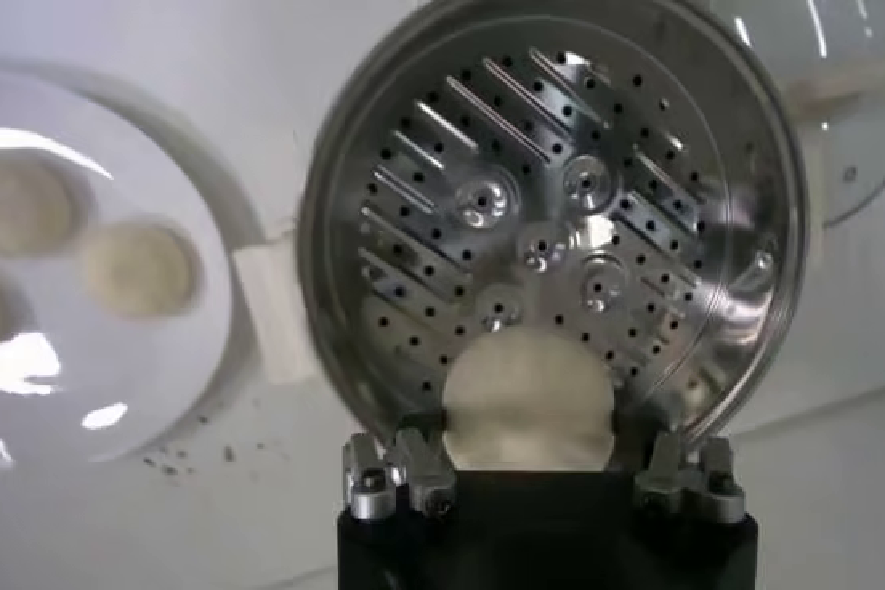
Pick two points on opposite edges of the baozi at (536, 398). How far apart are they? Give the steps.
Physical size ≈ 7.5 cm
Edges: (443, 398), (613, 398)
Apparent size = 613 - 443 = 170 px
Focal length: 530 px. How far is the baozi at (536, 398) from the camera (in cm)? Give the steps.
Distance = focal length * physical size / apparent size = 530 * 7.5 / 170 = 23.4 cm
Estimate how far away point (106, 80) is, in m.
0.425
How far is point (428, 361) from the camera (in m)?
0.370
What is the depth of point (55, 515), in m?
0.491
